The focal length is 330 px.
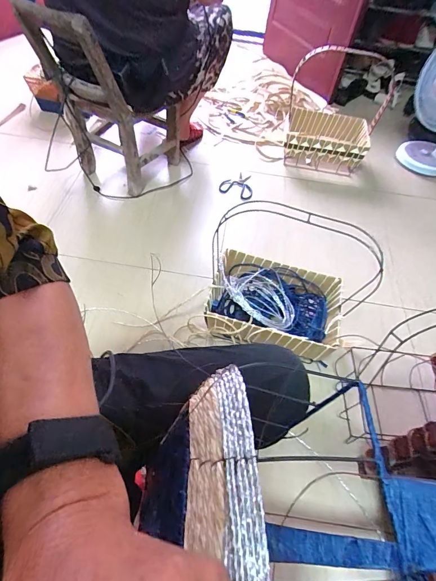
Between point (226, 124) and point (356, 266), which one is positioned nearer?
point (356, 266)

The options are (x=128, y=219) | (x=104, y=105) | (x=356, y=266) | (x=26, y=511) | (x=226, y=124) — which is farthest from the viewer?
(x=226, y=124)

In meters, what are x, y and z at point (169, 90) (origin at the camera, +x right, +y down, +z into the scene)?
(-0.147, -0.613, 1.017)

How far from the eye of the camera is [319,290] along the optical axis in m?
0.938

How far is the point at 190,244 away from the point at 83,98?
565 mm

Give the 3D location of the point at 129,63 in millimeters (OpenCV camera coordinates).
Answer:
(-245, -628, 919)

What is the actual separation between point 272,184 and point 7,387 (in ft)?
4.411

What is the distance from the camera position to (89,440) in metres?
0.182

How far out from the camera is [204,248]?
4.052ft

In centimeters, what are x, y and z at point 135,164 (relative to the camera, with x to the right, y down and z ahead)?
(-29.0, -44.4, 116.7)

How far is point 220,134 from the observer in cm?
153.6

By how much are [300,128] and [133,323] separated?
1.266m

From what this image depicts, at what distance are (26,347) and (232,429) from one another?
142mm

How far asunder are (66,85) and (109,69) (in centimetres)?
23.1

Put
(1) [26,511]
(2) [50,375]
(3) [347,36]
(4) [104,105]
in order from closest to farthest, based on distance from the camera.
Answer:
1. (1) [26,511]
2. (2) [50,375]
3. (4) [104,105]
4. (3) [347,36]

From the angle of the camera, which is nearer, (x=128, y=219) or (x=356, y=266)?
(x=356, y=266)

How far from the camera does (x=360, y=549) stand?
53.8 cm

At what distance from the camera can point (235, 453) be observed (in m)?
0.215

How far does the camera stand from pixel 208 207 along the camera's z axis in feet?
4.267

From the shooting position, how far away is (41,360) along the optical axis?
20.0 centimetres

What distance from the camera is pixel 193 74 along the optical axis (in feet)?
3.328

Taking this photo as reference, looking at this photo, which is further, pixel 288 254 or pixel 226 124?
pixel 226 124

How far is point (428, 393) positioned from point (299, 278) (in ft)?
1.509
